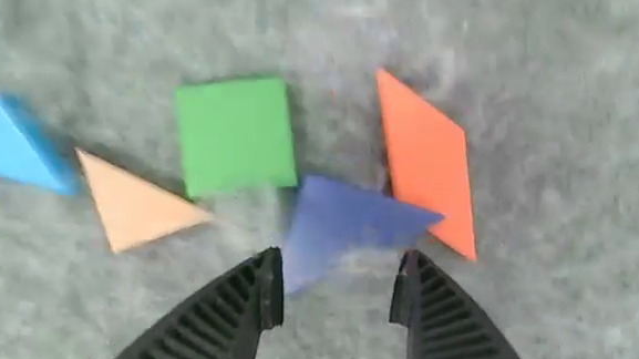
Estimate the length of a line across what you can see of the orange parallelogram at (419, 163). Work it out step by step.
True span ≈ 2.7 cm
Edges: (388, 168), (467, 158)
Span in pixels = √((467 - 388)² + (168 - 158)²) = 80 px
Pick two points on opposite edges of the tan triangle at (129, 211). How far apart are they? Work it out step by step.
True span ≈ 2.5 cm
Edges: (112, 249), (145, 181)
Span in pixels = √((145 - 112)² + (249 - 181)²) = 76 px
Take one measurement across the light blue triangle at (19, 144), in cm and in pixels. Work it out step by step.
True span ≈ 2.2 cm
Edges: (11, 178), (29, 108)
Span in pixels = √((29 - 11)² + (178 - 108)²) = 72 px
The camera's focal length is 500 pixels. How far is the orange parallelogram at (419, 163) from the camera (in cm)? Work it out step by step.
Distance = focal length × true span / span in pixels = 500 × 2.7 / 80 = 16.9 cm
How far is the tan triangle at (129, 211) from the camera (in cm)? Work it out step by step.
Distance = focal length × true span / span in pixels = 500 × 2.5 / 76 = 16.4 cm
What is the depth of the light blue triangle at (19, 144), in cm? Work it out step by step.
Distance = focal length × true span / span in pixels = 500 × 2.2 / 72 = 15.3 cm
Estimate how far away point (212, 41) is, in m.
0.163
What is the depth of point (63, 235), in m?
0.165
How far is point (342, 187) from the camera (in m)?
0.163
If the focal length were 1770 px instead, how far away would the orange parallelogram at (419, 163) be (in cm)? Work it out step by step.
Distance = focal length × true span / span in pixels = 1770 × 2.7 / 80 = 59.7 cm
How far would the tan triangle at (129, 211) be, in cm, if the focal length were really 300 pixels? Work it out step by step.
Distance = focal length × true span / span in pixels = 300 × 2.5 / 76 = 9.9 cm
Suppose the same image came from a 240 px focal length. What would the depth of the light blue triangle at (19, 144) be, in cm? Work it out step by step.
Distance = focal length × true span / span in pixels = 240 × 2.2 / 72 = 7.3 cm
